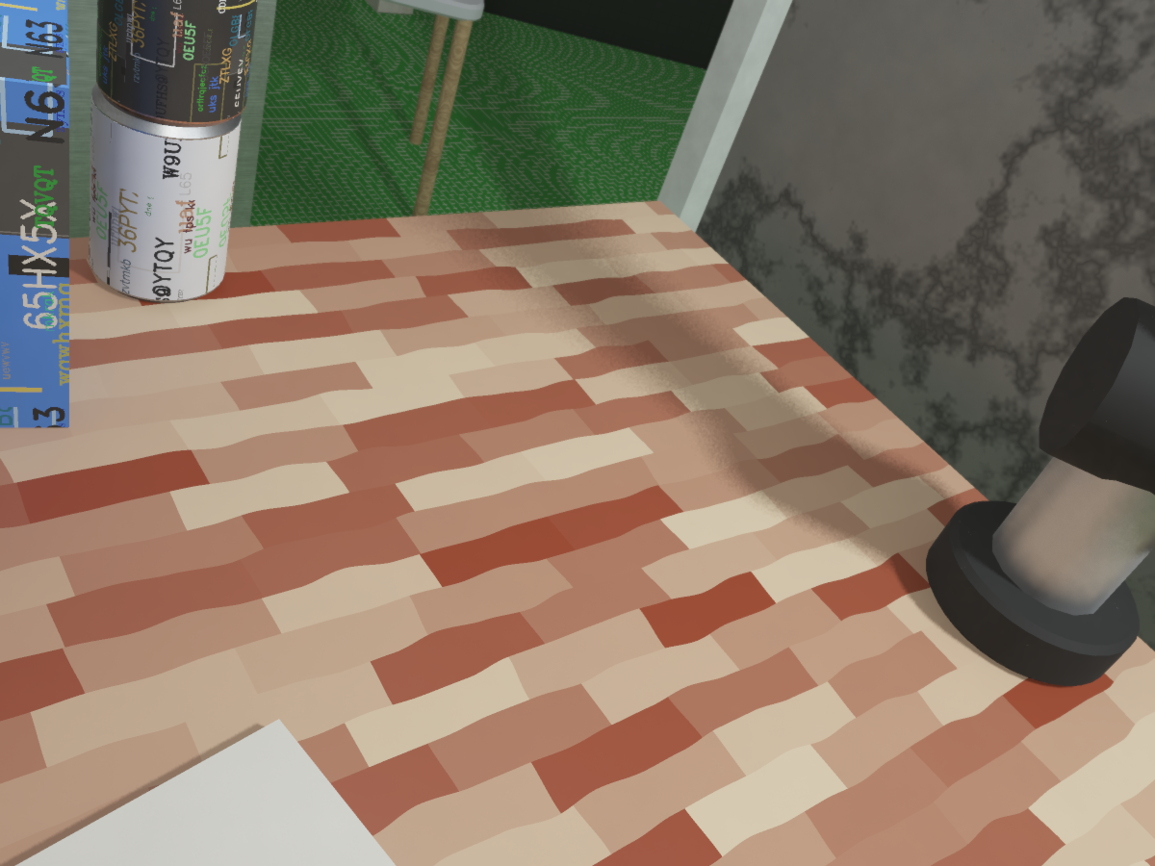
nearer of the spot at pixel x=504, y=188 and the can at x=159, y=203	can at x=159, y=203
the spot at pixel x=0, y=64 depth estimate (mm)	404
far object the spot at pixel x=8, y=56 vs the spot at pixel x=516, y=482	spot at pixel x=516, y=482
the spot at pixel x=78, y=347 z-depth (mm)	558
